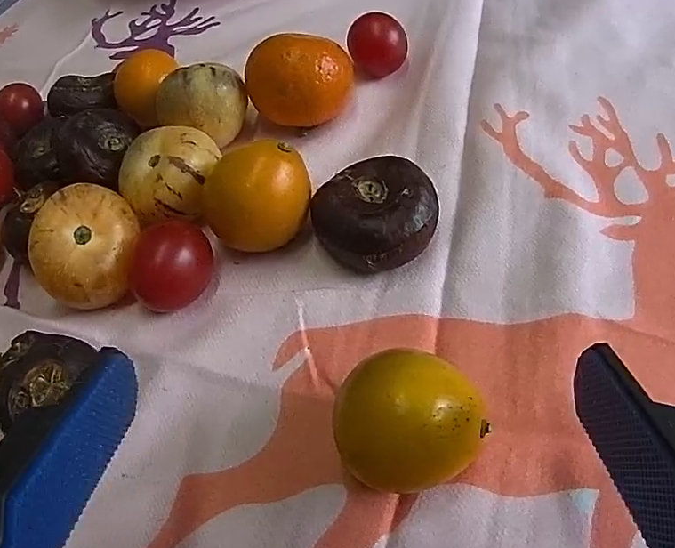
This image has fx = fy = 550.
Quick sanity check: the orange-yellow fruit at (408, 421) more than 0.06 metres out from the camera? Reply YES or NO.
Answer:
YES.
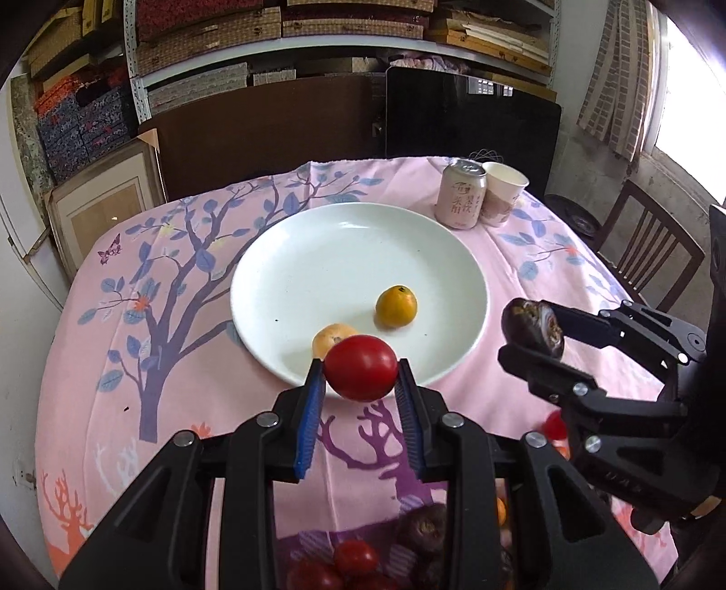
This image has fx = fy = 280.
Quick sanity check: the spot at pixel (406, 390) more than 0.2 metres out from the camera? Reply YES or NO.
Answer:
NO.
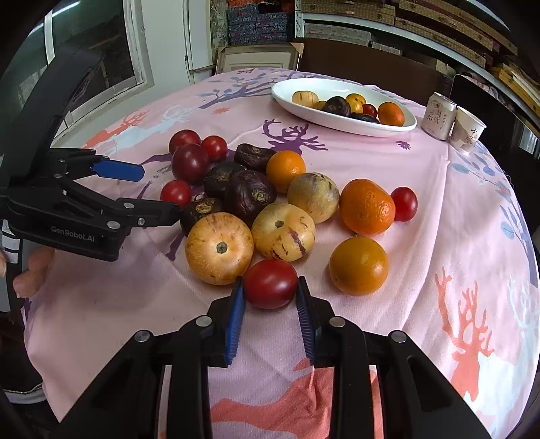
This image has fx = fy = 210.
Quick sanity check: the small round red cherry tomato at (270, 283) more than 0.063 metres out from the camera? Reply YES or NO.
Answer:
YES.
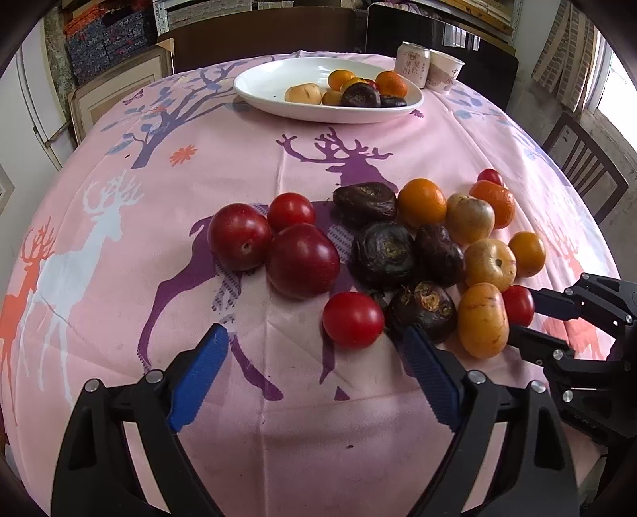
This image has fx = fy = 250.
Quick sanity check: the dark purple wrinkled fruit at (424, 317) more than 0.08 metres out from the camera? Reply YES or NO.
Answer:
YES.
